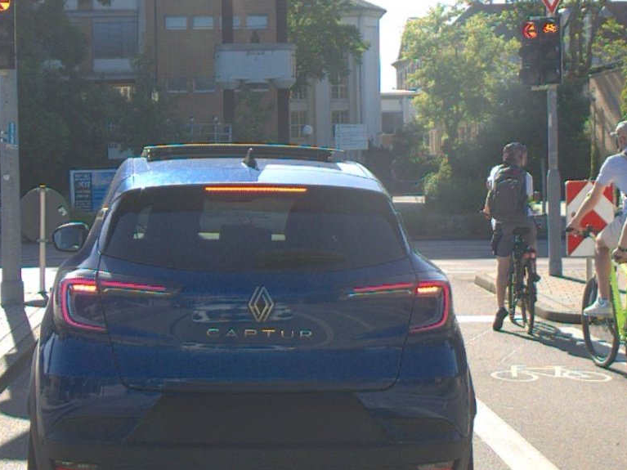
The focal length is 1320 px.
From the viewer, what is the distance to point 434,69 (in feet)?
253

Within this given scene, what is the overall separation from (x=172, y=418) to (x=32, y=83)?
4876cm

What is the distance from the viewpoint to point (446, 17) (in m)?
71.2

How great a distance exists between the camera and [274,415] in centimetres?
476

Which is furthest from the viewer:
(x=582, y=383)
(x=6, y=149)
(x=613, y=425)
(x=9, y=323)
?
(x=6, y=149)

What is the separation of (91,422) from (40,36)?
167 feet

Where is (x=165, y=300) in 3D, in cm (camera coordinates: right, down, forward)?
(-55, 23, 488)

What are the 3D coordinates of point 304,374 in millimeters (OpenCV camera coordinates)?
(-33, 482, 4818)

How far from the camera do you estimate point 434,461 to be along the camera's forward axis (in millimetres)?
4936

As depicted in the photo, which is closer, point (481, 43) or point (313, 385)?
point (313, 385)

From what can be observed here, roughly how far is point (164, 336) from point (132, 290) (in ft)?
0.66

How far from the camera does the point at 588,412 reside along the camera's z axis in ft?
28.1

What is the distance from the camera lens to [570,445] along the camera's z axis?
7622 mm

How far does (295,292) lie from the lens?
16.0ft

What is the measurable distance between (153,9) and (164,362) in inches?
2971

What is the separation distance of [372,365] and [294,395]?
313 mm

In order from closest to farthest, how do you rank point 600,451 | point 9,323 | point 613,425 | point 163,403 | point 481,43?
point 163,403, point 600,451, point 613,425, point 9,323, point 481,43

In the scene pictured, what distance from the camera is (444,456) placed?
498 cm

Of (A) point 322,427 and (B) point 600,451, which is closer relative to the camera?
(A) point 322,427

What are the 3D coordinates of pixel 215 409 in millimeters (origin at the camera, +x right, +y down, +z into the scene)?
(-368, 623, 4973)

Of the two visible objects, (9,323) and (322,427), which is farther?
(9,323)

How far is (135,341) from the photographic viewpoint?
486 centimetres

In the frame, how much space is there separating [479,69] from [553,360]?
218 ft
